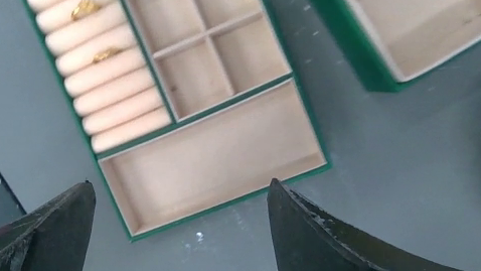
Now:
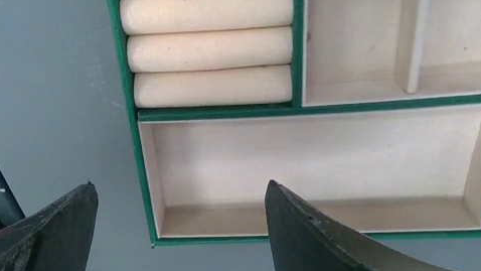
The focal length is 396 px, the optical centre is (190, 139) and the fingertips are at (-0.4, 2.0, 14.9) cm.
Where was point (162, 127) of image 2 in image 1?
[116, 162]
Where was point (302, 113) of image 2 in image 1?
[180, 126]
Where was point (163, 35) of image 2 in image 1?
[98, 111]
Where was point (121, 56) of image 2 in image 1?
[80, 129]
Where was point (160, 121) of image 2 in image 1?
[110, 156]
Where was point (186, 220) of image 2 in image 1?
[150, 222]
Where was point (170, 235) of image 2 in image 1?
[139, 232]
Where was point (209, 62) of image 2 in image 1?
[125, 117]
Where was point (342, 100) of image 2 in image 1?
[198, 111]
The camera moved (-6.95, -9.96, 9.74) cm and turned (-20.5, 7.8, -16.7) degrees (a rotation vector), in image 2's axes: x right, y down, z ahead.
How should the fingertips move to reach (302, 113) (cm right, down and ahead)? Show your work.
Same point in image 1: (180, 126)
Lens distortion: small
With the camera's turn undone = (180, 126) rotated by (20.5, -7.8, 16.7) degrees = (149, -34)
Shift in x = 149 - 302 = -153 px
Pixels from centre = 149 - 190 = -41 px
Depth = (focal length × move right - pixels from centre × move ahead) / shift = (396 × (-6.95) - (-41) × 9.74) / (-153) = (-2752.2 - (-399.34)) / (-153) = -2352.86 / (-153) = 15.4 cm
Right of the camera = (x - centre x) × depth / focal length = (302 - 190) × 15.4 / 396 = 4.4 cm
Down from the camera = (y - centre y) × depth / focal length = (113 - 139) × 15.4 / 396 = -1.0 cm
Offset = (right, down, depth) - fingertips = (4.4, -1.0, 15.4) - (-0.4, 2.0, 14.9) = (4.8, -3.0, 0.5) cm
Between the fingers? no
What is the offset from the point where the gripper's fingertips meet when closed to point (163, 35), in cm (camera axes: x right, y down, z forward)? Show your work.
Same point in image 1: (98, 111)
Lens distortion: small
With the camera's turn undone = (98, 111) rotated by (20.5, -7.8, 16.7) degrees = (62, -84)
Shift in y = -84 - 35 = -119 px
Pixels from centre = -84 - 139 = -223 px
Depth = (focal length × move down - pixels from centre × move ahead) / shift = (396 × (-9.96) - (-223) × 9.74) / (-119) = (-3944.16 - (-2172.02)) / (-119) = -1772.14 / (-119) = 14.9 cm
Right of the camera = (x - centre x) × depth / focal length = (163 - 190) × 14.9 / 396 = -1.0 cm
Down from the camera = (y - centre y) × depth / focal length = (35 - 139) × 14.9 / 396 = -3.9 cm
Offset = (right, down, depth) - fingertips = (-1.0, -3.9, 14.9) - (-0.4, 2.0, 14.9) = (-0.6, -5.9, 0.0) cm
Between the fingers? no
